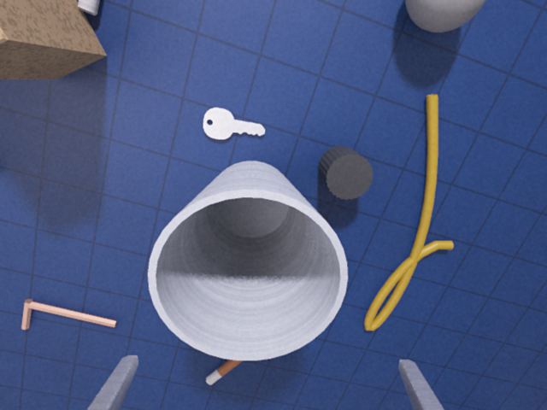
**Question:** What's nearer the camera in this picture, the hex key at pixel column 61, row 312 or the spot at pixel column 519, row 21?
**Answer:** The spot at pixel column 519, row 21

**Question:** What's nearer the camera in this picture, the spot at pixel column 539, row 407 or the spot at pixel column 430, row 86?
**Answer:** The spot at pixel column 430, row 86

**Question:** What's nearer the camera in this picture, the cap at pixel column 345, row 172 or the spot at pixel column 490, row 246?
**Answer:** The cap at pixel column 345, row 172

